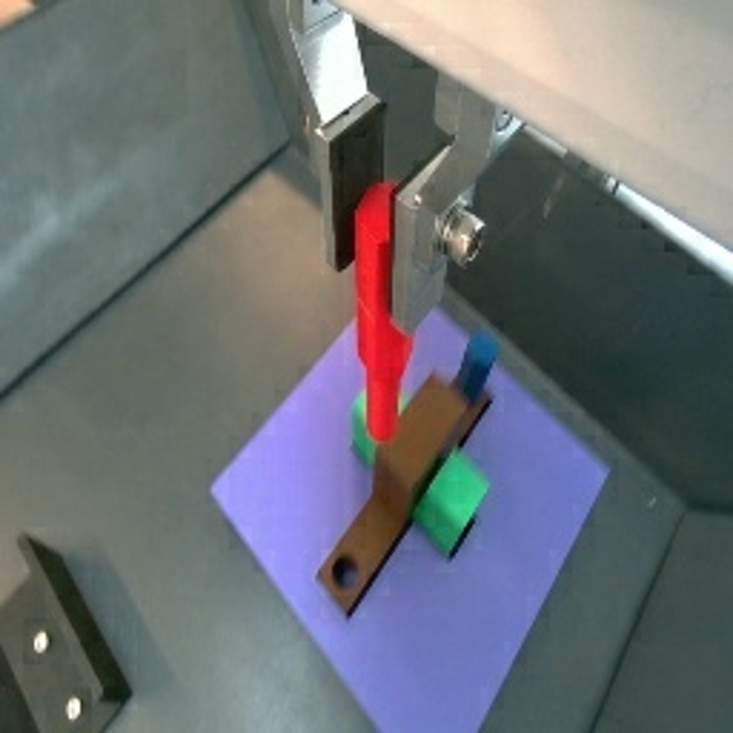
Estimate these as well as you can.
[INFO] the spot at pixel x=588, y=261 camera depth (meters): 0.364
[INFO] the spot at pixel x=78, y=161 distance from viewpoint (meters): 0.463
[INFO] the spot at pixel x=32, y=67–the spot at pixel x=178, y=270 distance (meters): 0.196
[INFO] far object the spot at pixel x=178, y=270 vs the spot at pixel x=224, y=491: spot at pixel x=178, y=270
[INFO] the spot at pixel x=32, y=67 camera range (meters): 0.440
